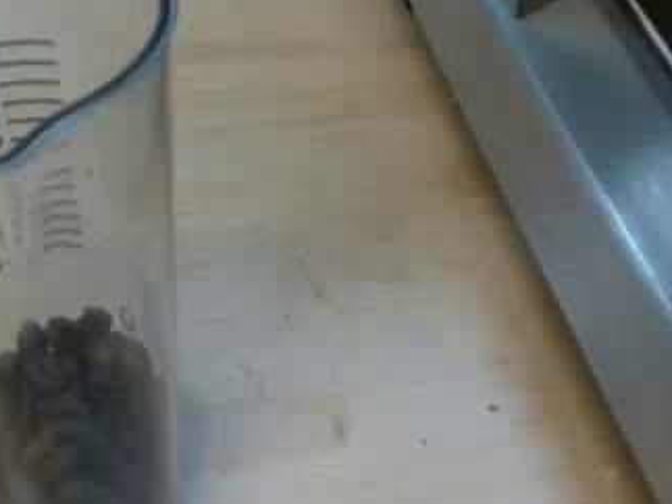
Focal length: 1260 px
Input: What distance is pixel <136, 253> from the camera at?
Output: approx. 17.2 cm
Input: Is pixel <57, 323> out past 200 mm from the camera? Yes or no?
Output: no
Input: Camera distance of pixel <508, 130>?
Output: approx. 27.4 cm
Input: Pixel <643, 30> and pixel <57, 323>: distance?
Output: approx. 14.4 cm
